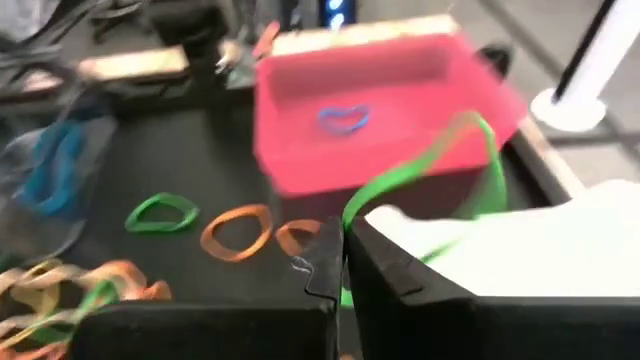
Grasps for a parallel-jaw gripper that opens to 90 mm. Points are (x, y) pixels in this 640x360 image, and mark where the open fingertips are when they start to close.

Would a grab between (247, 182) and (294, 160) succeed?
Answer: Yes

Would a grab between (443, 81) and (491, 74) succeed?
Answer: Yes

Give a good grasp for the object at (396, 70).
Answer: [[249, 128], [284, 125]]

